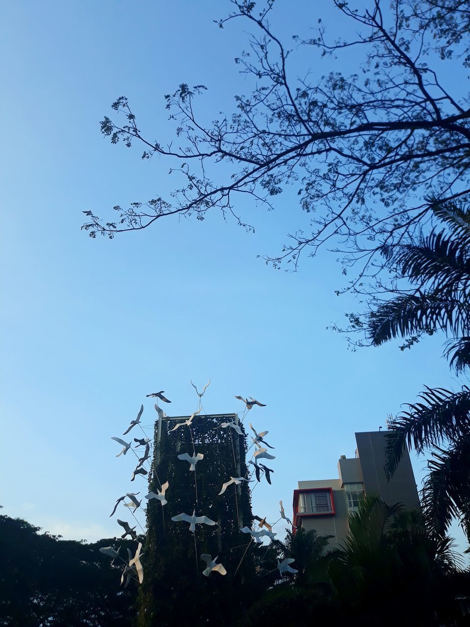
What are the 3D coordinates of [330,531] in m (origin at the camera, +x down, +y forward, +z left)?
(12.63, 33.09, -5.54)

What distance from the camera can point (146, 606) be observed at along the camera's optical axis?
1285 centimetres

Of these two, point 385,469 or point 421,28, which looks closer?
point 421,28

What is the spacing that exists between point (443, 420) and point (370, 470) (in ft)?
81.5

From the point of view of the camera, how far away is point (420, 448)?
8.49 m

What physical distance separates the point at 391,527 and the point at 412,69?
39.0 ft

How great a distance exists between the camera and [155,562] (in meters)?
13.5

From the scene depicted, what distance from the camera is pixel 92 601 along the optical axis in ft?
62.9

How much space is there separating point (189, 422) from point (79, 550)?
8.64m

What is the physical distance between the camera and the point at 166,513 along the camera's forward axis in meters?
14.5

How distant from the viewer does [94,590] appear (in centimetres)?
1952

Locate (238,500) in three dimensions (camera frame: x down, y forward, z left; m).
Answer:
(4.88, 14.88, -0.10)

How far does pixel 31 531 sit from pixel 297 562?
381 inches

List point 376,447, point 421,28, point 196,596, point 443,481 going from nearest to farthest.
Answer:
point 421,28, point 443,481, point 196,596, point 376,447

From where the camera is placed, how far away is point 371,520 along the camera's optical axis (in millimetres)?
10875

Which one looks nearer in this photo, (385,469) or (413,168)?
(413,168)

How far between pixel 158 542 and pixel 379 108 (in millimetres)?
11510

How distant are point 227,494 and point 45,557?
866 cm

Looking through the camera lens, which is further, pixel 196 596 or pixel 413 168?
pixel 196 596

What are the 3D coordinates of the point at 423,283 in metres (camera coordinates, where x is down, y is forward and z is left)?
(-0.45, 8.48, -2.79)

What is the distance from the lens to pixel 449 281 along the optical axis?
8.38 meters

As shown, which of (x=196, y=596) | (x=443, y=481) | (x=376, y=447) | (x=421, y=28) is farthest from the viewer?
(x=376, y=447)

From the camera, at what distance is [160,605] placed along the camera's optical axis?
12703 millimetres
